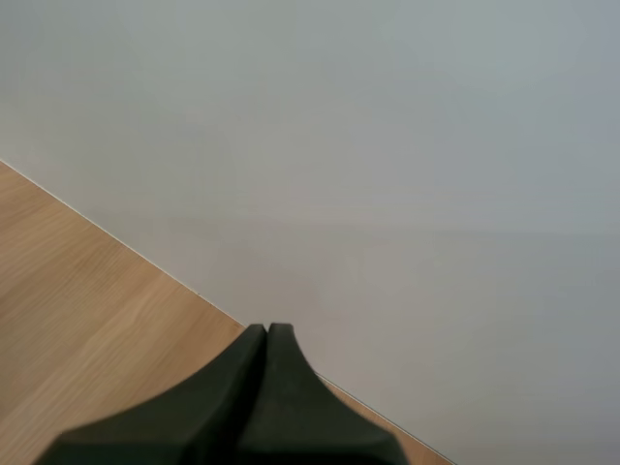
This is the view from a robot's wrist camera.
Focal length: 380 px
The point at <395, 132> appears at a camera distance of 0.274 meters.
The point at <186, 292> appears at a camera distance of 0.547 meters.
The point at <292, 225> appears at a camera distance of 0.380 meters.
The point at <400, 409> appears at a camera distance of 0.512 meters.
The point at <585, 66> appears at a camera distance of 0.206 meters.
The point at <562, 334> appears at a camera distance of 0.325 meters.
